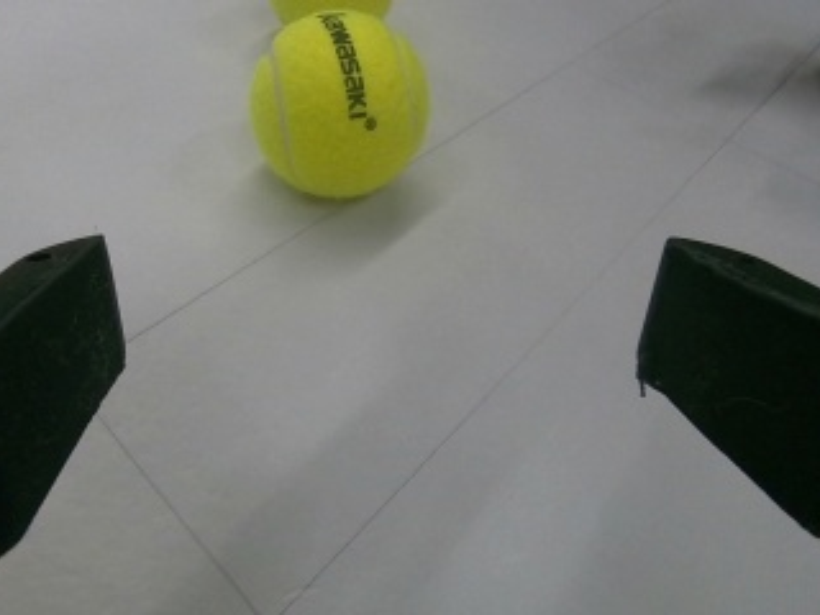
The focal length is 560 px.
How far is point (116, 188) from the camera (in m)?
0.21
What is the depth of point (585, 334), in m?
0.20
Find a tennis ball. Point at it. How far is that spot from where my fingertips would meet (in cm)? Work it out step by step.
Where the fingertips would meet: at (370, 283), depth ≈ 10.8 cm
Tennis ball: at (339, 90), depth ≈ 17.9 cm
Forward = object depth − fingertip depth = 17.9 − 10.8 = 7.1 cm
Right of the fingertips ≈ -0.7 cm
Down from the fingertips ≈ -6.5 cm
Distance = √(forward² + right² + down²) = √(7.1² + (-0.7)² + (-6.5)²) = 9.7 cm
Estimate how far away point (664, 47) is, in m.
0.34
